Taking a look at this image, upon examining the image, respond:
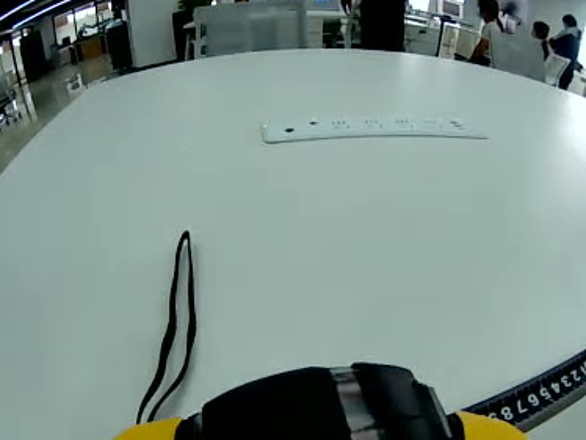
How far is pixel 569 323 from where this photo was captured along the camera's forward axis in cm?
16.1

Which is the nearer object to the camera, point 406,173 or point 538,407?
point 538,407

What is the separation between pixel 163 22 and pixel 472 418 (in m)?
5.530

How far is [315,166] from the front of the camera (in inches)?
12.17

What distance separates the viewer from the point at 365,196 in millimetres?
270

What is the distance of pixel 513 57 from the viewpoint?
3.607 feet

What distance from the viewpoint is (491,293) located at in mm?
186

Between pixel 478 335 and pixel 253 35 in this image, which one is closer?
pixel 478 335

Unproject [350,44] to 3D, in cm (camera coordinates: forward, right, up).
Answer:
(280.5, 48.2, 168.6)

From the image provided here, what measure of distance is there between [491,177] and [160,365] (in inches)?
13.41

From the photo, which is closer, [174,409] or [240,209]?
[174,409]

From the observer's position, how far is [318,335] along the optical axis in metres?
0.170

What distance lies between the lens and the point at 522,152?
0.367m

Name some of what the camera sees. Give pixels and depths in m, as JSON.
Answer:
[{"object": "thin black strap", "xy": [170, 332], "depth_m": 0.166}]

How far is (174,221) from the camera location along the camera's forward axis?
0.827 feet

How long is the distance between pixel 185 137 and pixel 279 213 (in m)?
0.198

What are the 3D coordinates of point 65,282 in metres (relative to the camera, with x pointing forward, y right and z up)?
(0.206, -0.175, -0.039)

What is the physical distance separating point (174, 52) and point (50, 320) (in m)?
5.295
